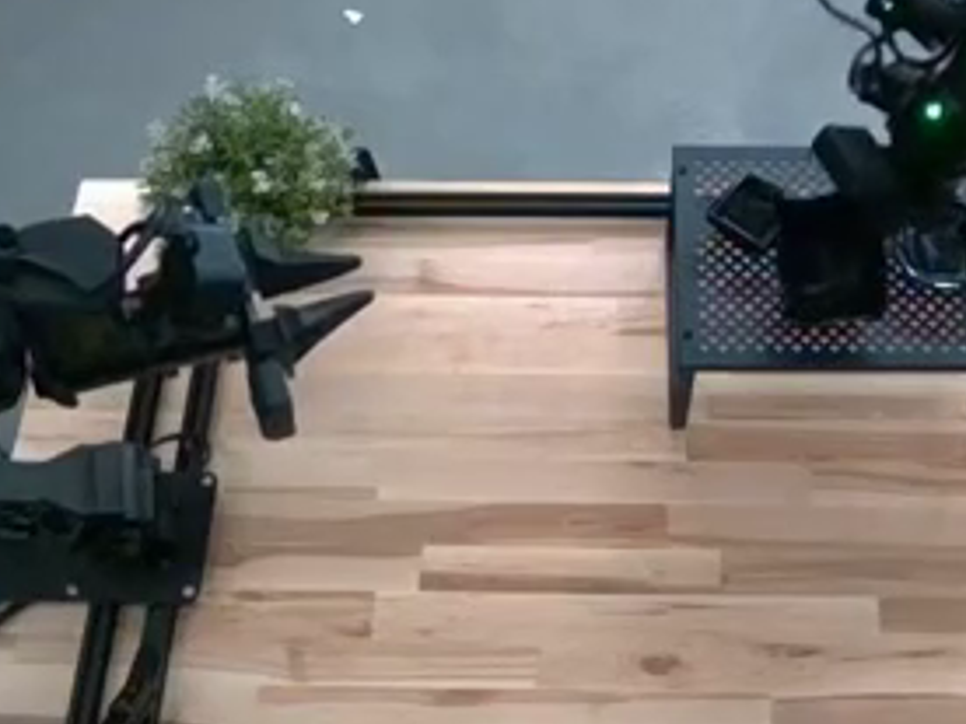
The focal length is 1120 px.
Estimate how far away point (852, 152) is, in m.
0.810
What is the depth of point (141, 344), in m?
0.704
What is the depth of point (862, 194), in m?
0.815
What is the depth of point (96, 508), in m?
0.892
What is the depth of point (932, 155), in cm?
83.3
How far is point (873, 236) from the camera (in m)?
0.911
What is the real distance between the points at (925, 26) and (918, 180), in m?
0.112
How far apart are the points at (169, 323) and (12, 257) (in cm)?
10.1
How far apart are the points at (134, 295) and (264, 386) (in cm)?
10.5
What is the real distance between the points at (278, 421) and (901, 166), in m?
0.495
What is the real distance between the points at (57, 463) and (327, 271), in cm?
31.3
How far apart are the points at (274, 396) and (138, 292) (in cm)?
11.5
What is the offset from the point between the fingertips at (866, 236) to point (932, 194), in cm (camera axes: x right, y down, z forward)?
4.1, -2.6, -5.1
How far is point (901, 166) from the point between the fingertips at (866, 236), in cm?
8.8
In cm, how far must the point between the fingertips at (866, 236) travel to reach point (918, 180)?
9.2
